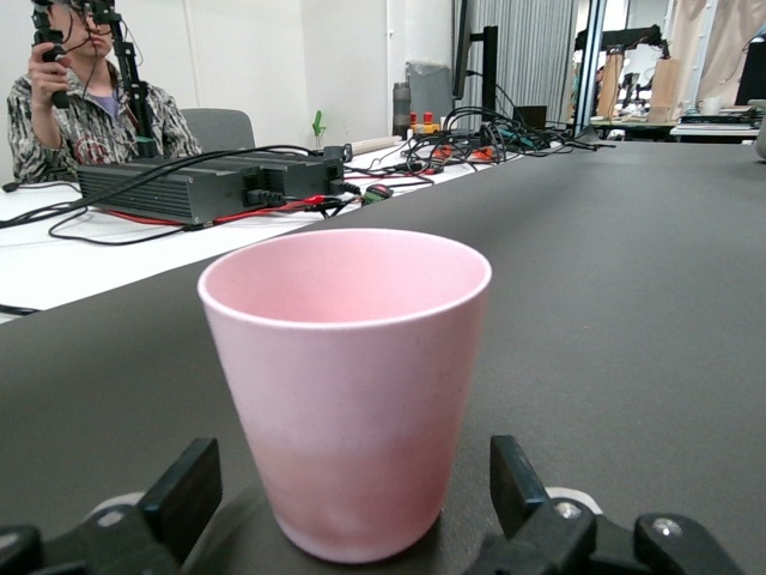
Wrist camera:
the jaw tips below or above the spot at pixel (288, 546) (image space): Above.
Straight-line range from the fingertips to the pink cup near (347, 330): 9.3 centimeters.
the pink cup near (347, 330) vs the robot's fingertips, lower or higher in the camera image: Higher.
